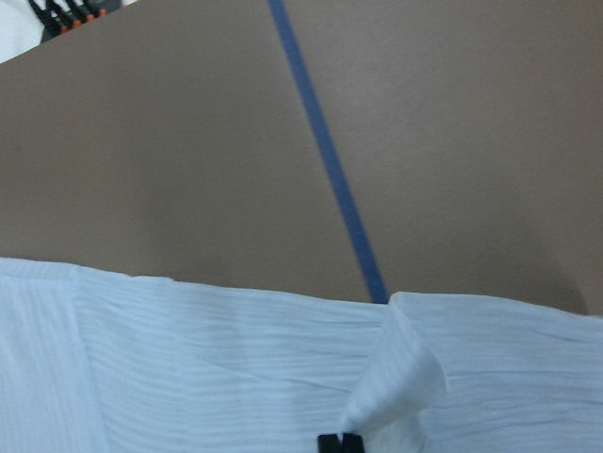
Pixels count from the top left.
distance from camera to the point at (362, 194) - 10 in.
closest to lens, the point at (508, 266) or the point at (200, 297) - The point at (508, 266).
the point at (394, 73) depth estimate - 11 in.
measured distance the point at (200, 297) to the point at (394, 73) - 7 in.
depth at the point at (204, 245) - 11 in.
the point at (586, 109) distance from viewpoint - 10 in.
